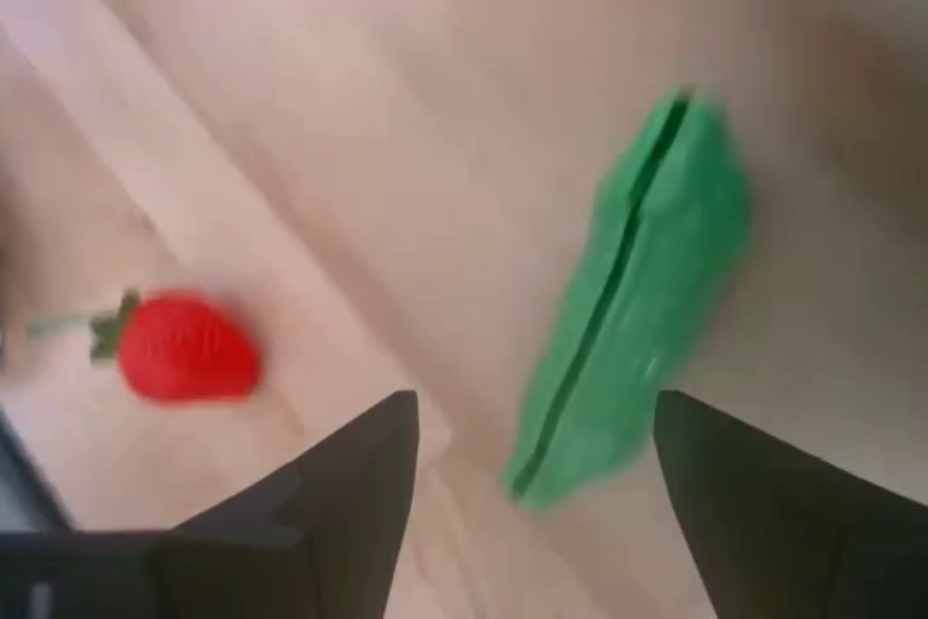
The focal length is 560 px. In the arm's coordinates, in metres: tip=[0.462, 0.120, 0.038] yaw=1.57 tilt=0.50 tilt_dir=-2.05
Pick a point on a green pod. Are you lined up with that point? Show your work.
Green pod: at (634, 293)
Where the gripper would land: (572, 387)
Error right in the picture: about 0.012 m
Error up in the picture: about 0.021 m
Picture right, in the arm's axes = (cos(yaw), sin(yaw)) = (cos(1.57), sin(1.57)) = (0.001, 1.000)
Picture up, in the arm's axes = (-sin(yaw), cos(yaw)) = (-1.000, 0.001)
Move = error right * picture right + error up * picture up = 0.012 * (0.001, 1.000) + 0.021 * (-1.000, 0.001) = (-0.021, 0.012) m
Target = tip + move = (0.462, 0.120) + (-0.021, 0.012) = (0.441, 0.132) m
Length of the move = sqrt((-0.021)^2 + 0.012^2) = 0.024 m
Lined up (within 0.02 m)? 0.024 >= 0.02, so no
